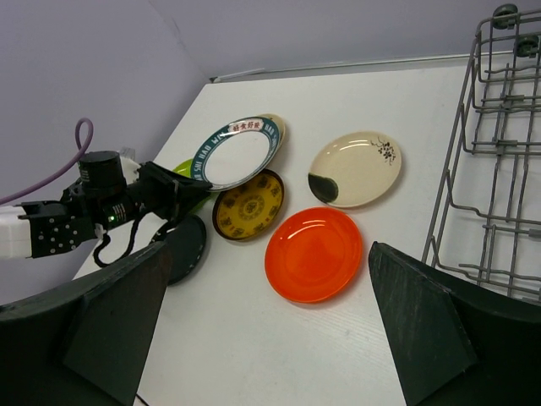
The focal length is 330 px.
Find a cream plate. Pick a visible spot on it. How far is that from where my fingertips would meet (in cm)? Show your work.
Where the fingertips would meet: pixel (267, 248), depth ≈ 14.9 cm
Cream plate: pixel (355, 167), depth ≈ 54.6 cm
Forward = object depth − fingertip depth = 54.6 − 14.9 = 39.7 cm
Right of the fingertips ≈ 14.4 cm
Down from the fingertips ≈ -7.7 cm
Straight-line distance = √(forward² + right² + down²) = √(39.7² + 14.4² + (-7.7)²) = 42.9 cm
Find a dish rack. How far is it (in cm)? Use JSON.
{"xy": [499, 170], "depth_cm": 43.1}
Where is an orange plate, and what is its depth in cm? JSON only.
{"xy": [314, 253], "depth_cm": 49.4}
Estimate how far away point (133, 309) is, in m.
0.111
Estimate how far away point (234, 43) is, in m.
0.827
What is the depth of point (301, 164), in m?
0.610
